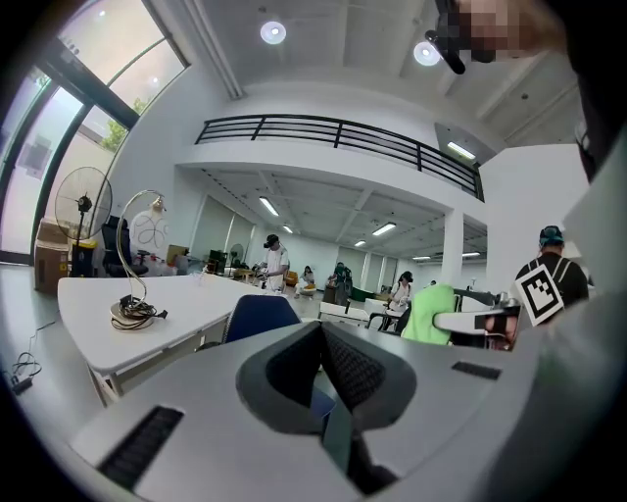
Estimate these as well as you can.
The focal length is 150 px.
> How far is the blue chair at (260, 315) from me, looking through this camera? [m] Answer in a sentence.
I'd estimate 0.67 meters.
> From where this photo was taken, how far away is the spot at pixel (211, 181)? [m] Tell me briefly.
Depth: 3.24 meters.
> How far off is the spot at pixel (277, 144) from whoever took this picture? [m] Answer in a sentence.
Its depth is about 2.02 meters.
